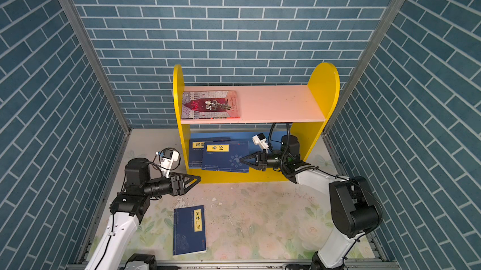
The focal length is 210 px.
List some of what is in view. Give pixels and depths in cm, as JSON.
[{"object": "Hamlet picture book", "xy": [202, 104], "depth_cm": 73.8}]
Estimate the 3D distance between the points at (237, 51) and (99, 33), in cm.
59.1
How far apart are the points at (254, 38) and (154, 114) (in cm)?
66.9
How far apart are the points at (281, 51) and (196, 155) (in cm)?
59.9
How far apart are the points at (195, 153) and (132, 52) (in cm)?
53.6
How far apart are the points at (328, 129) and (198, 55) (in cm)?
87.2
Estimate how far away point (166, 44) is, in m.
0.911
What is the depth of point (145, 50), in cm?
93.1
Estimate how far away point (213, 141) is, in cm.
94.8
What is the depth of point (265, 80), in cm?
104.3
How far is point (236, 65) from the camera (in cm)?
98.1
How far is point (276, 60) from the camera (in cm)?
96.3
